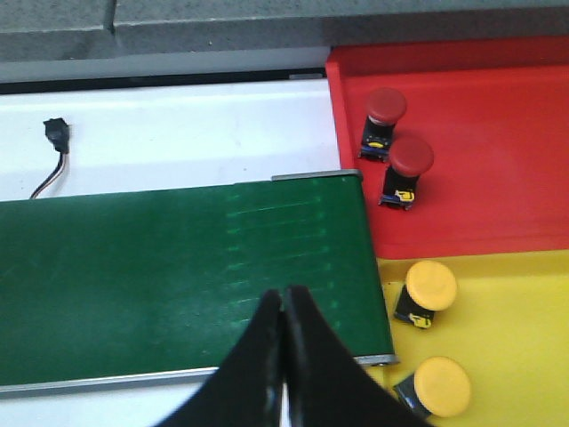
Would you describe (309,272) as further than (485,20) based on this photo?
No

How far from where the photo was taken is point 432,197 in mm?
439

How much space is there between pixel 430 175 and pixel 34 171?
1.344 feet

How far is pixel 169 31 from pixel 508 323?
0.411 meters

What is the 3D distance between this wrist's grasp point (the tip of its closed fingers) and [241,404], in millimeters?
52

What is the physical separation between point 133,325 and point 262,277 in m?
0.100

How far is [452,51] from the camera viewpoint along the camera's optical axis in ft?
1.584

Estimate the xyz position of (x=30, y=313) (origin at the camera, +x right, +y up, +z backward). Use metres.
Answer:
(-0.186, -0.082, -0.327)

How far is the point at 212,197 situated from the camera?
367 millimetres

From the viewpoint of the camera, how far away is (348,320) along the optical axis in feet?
1.058

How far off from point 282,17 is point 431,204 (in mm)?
233

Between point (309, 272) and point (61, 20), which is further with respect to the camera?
point (61, 20)

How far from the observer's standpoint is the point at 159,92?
1.654ft

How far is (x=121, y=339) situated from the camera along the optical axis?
0.318m

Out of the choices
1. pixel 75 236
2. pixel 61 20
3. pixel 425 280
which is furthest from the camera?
pixel 61 20

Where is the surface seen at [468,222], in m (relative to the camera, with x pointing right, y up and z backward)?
(0.179, -0.019, -0.425)

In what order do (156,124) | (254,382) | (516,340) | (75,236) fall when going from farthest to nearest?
(156,124) → (516,340) → (75,236) → (254,382)

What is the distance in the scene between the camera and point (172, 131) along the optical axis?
1.576 ft

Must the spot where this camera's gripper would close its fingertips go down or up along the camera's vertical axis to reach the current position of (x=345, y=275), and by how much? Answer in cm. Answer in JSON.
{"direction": "down", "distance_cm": 2.4}

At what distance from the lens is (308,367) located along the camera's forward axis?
7.6 centimetres

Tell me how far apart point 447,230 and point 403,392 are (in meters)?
0.160

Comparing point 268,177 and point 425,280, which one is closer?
point 425,280

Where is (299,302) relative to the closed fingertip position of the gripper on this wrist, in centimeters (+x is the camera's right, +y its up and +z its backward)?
(0.1, 0.9, 1.5)

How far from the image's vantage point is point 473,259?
1.252ft

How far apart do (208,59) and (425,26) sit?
0.751 ft

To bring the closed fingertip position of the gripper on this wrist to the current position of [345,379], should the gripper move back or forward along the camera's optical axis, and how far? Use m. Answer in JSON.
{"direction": "back", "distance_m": 0.045}

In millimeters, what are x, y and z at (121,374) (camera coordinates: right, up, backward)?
(-112, -119, -309)
